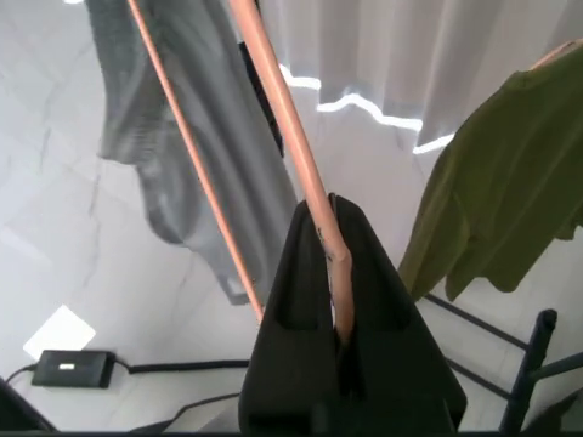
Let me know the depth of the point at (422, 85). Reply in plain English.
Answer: Seen from the camera, the point at (422, 85) lies at a depth of 51.4 in.
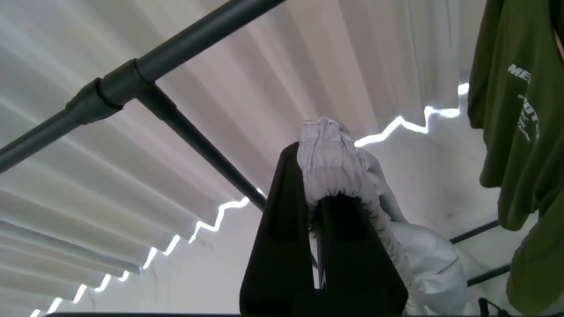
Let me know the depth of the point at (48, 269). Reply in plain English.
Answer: Seen from the camera, the point at (48, 269) lies at a depth of 57.4 in.
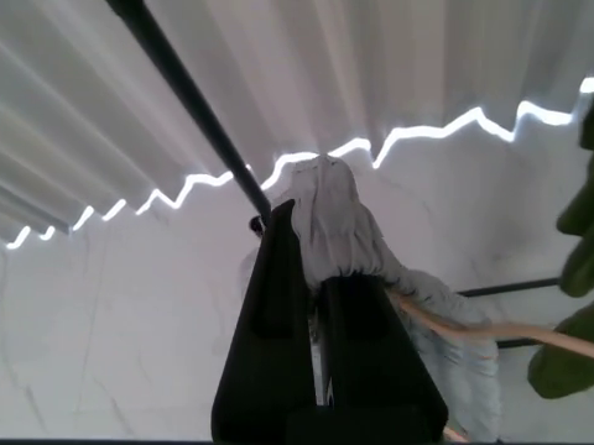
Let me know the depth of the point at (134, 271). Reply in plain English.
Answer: Seen from the camera, the point at (134, 271) lies at a depth of 58.8 in.
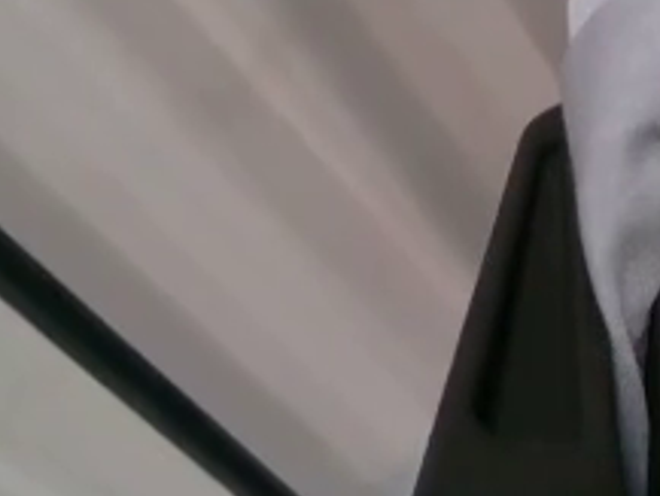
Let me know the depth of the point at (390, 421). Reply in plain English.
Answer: Seen from the camera, the point at (390, 421) lies at a depth of 55.8 in.
